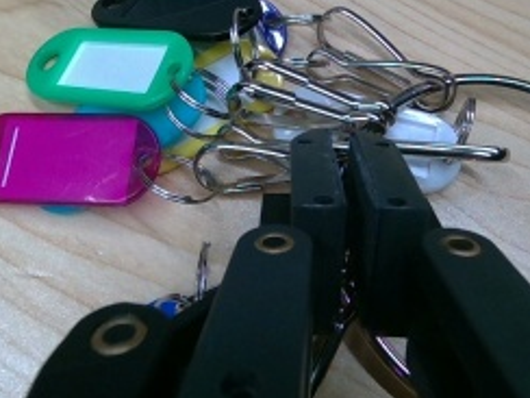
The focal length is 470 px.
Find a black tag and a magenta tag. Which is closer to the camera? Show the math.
Black tag: pixel (192, 9), depth ≈ 12.6 cm
Magenta tag: pixel (38, 159), depth ≈ 10.4 cm
Comparison: 10.4 < 12.6
Answer: magenta tag
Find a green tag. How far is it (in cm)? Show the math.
Position in the image: (98, 66)
Edge pixels: (31, 64), (190, 72)
Size in pixels = √((190 − 31)² + (72 − 64)²) = 159 px
True size ≈ 3.9 cm
Depth = focal length × true size / size in pixels = 470 × 3.9 / 159 = 11.5 cm
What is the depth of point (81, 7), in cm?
13.3
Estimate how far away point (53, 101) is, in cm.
11.1
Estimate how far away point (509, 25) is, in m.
0.140
